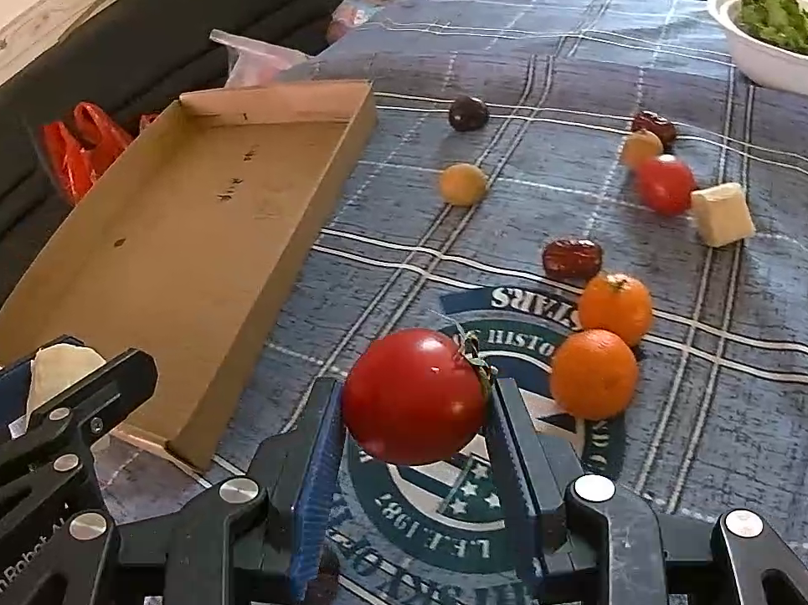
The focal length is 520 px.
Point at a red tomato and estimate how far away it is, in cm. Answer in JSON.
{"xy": [414, 399], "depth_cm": 10.5}
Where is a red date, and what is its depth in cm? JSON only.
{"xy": [567, 259], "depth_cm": 24.4}
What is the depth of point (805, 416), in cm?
16.3
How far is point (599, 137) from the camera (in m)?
0.322
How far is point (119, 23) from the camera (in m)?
0.982
